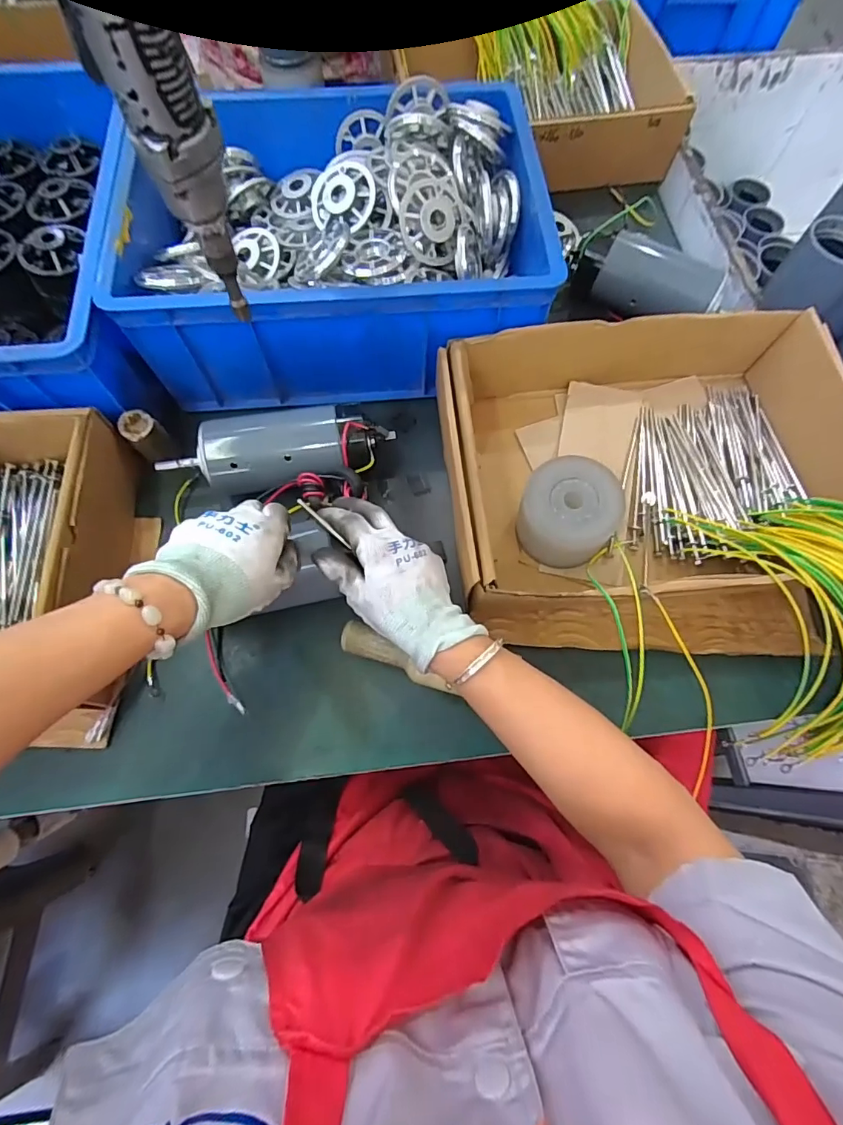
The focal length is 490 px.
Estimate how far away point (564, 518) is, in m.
0.424
